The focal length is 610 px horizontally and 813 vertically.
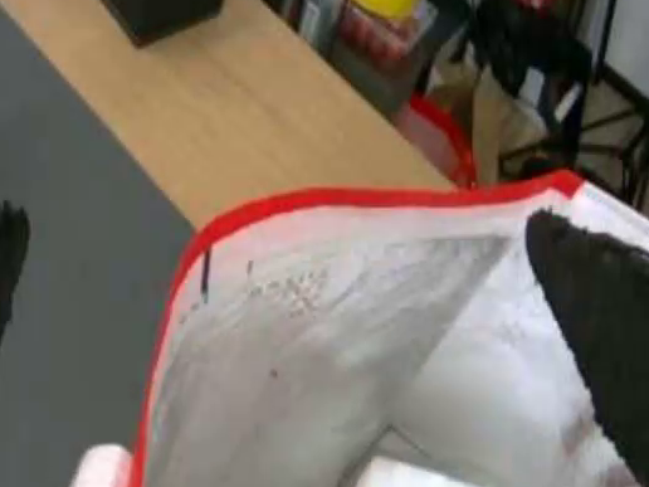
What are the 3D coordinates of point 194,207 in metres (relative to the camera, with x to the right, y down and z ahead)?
(-0.122, -0.025, 0.560)

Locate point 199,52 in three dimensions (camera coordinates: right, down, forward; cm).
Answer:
(-14.1, -16.1, 66.7)

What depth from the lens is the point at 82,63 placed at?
0.593 m

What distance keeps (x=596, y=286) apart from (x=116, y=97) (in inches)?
21.79

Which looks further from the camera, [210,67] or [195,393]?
[210,67]

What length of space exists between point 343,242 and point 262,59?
1.695 ft

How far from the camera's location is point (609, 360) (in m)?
0.108

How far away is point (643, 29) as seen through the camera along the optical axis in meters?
2.712

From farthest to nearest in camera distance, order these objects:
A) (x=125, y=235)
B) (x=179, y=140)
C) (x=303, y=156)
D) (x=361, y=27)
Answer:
1. (x=361, y=27)
2. (x=303, y=156)
3. (x=179, y=140)
4. (x=125, y=235)

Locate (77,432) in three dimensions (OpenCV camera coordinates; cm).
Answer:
(-17.8, 10.2, 41.9)

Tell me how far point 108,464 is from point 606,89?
9.455ft

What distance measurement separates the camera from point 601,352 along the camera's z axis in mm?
110

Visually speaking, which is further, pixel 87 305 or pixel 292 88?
pixel 292 88

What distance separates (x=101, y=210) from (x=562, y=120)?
1.867 metres

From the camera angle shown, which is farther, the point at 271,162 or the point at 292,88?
the point at 292,88

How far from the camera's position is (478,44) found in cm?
205.4

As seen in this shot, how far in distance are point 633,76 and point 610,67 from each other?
0.296 feet

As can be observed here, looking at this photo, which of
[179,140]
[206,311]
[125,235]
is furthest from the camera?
[179,140]

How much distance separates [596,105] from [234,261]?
2697 millimetres

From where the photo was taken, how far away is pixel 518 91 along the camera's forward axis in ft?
6.705

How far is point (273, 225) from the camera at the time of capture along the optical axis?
0.198 metres

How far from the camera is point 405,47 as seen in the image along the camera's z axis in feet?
3.054

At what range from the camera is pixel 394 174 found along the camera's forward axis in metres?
0.690
